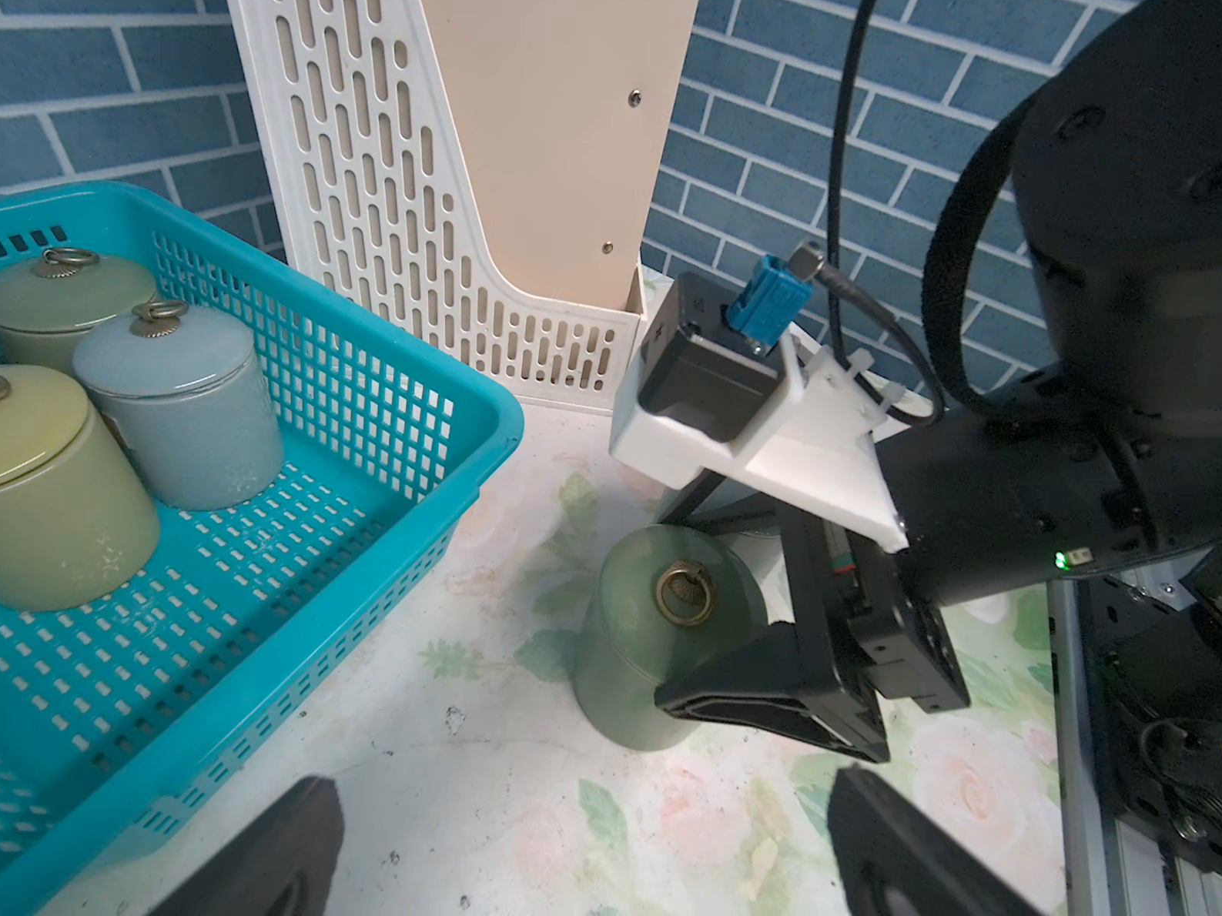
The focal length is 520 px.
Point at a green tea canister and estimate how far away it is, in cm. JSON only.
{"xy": [629, 633], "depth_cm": 21.9}
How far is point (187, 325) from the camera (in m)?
0.275
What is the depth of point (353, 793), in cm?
23.7
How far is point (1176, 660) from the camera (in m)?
0.329
